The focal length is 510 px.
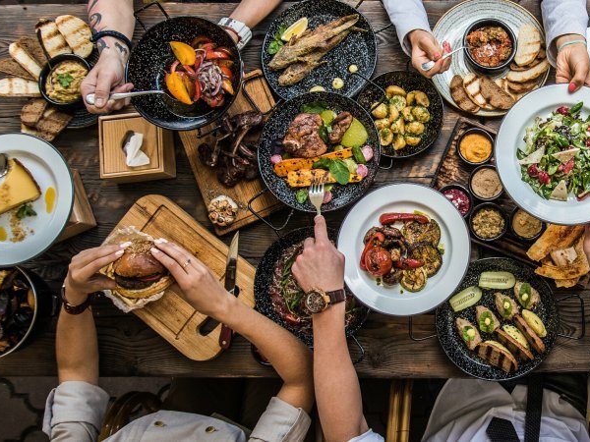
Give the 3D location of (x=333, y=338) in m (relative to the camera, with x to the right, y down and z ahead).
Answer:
(0.16, 0.48, 2.09)

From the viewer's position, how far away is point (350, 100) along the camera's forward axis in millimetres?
2367

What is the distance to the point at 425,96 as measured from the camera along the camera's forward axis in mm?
2466

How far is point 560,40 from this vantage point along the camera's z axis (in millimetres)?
2315

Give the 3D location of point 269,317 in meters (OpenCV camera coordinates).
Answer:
(-0.12, 0.46, 2.40)

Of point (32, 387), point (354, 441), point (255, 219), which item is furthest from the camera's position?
point (32, 387)

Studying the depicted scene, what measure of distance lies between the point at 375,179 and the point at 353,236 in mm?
341

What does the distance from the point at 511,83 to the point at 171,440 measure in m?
2.31

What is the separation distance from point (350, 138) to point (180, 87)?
0.80 m

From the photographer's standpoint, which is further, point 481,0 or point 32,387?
point 32,387

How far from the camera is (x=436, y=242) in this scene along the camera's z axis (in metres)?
2.31

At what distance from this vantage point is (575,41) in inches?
89.5

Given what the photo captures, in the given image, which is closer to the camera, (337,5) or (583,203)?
(583,203)

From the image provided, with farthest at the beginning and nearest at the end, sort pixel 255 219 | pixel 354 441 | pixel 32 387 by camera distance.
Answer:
pixel 32 387 → pixel 255 219 → pixel 354 441

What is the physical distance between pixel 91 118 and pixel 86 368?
121cm

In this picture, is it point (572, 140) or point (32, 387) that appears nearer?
point (572, 140)

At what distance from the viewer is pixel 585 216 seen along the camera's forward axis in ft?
6.98

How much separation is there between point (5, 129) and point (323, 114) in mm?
1651

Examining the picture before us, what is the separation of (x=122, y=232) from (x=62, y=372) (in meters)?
0.70

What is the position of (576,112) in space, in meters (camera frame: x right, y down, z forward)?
(1.26, -0.49, 2.21)

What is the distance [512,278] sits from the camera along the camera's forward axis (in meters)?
2.37

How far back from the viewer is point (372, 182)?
2.32m

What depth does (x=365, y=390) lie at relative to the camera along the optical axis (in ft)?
12.3
